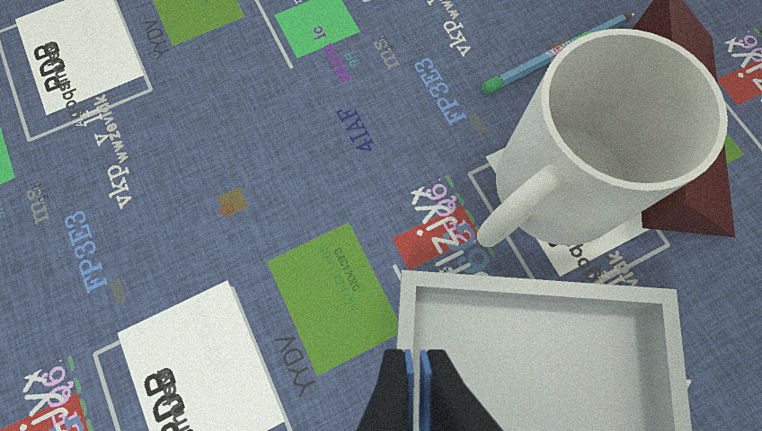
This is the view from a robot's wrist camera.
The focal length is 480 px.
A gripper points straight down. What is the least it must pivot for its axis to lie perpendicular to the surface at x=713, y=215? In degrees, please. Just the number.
40

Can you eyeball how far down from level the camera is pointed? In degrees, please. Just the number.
72

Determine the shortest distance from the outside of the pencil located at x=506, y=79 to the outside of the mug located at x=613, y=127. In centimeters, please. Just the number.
3.1

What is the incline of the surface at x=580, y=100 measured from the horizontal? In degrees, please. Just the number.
90

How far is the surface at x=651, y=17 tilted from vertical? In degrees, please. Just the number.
0

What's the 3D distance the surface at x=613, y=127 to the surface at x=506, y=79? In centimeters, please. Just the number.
6.8

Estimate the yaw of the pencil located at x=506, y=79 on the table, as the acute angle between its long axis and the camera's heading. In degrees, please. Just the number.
63

